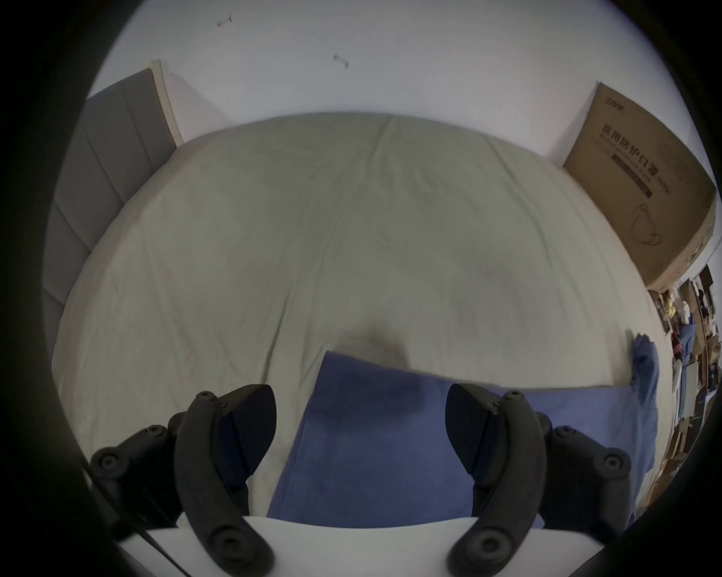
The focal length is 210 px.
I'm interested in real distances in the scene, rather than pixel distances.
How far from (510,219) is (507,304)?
0.204 m

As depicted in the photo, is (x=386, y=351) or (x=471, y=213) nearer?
(x=386, y=351)

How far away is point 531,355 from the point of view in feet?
0.524

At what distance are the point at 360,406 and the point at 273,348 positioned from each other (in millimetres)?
81

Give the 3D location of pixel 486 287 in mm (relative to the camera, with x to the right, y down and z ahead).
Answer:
(135, -2, 207)

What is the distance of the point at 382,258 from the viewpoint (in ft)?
0.726

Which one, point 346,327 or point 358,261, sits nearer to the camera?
point 346,327

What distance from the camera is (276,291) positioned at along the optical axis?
0.189 metres

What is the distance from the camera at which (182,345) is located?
0.147 meters

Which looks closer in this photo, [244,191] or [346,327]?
[346,327]

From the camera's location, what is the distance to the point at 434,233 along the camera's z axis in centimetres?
25.4

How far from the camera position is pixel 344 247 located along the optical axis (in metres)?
0.228

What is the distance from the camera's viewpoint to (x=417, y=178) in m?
0.352

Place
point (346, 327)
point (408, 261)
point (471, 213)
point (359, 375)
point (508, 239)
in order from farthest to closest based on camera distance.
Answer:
point (471, 213)
point (508, 239)
point (408, 261)
point (346, 327)
point (359, 375)

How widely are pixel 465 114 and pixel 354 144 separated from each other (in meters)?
0.381

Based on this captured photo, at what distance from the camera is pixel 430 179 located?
1.166 ft

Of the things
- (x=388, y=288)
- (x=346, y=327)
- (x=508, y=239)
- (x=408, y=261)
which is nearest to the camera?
(x=346, y=327)

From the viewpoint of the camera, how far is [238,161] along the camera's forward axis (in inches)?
16.17

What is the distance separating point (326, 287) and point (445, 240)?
6.18 inches

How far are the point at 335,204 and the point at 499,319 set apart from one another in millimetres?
248

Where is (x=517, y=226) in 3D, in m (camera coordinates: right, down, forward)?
(0.266, -0.108, 0.292)

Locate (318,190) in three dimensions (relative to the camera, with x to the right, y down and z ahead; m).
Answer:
(-0.067, -0.154, 0.304)

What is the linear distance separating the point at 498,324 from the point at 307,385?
0.181m
